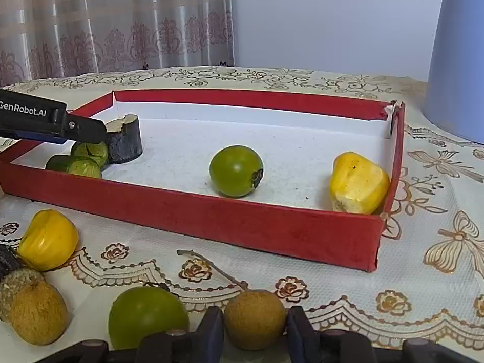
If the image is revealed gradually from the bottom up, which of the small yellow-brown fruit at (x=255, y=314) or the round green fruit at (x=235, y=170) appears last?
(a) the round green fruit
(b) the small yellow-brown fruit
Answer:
(a) the round green fruit
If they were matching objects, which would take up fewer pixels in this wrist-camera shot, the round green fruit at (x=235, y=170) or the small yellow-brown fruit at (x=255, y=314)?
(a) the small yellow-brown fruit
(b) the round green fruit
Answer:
(b) the round green fruit
